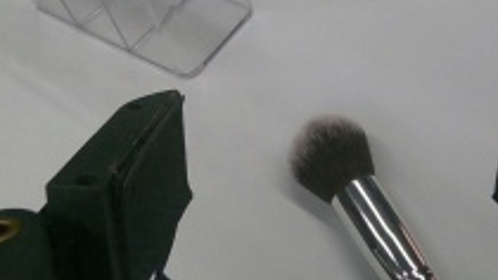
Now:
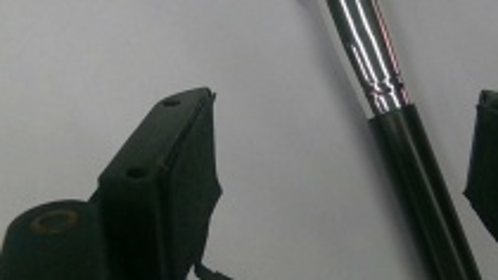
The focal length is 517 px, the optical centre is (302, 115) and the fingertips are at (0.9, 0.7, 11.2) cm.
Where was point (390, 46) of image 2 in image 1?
[412, 243]
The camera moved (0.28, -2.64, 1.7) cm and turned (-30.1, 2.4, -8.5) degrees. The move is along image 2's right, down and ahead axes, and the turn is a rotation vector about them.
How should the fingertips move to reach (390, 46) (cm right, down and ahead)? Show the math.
Same point in image 1: (412, 243)
Lens distortion: small
Corrected for the turn = (412, 243) rotated by (30.1, -2.4, 8.5) degrees = (390, -21)
Disparity in y = -21 - 46 = -67 px
Pixels from centre = -21 - 115 = -136 px
Depth = (focal length · move down - pixels from centre · move ahead) / disparity = (517 · (-2.64) - (-136) · 1.7) / (-67) = (-1364.88 - (-231.2)) / (-67) = -1133.68 / (-67) = 16.9 cm
Right of the camera = (x - centre x) · depth / focal length = (390 - 302) · 16.9 / 517 = 2.9 cm
Down from the camera = (y - centre y) · depth / focal length = (46 - 115) · 16.9 / 517 = -2.3 cm
Offset = (right, down, depth) - fingertips = (2.9, -2.3, 16.9) - (0.9, 0.7, 11.2) = (2.0, -3.0, 5.7) cm
If I closed now, would that point be between the fingertips? no
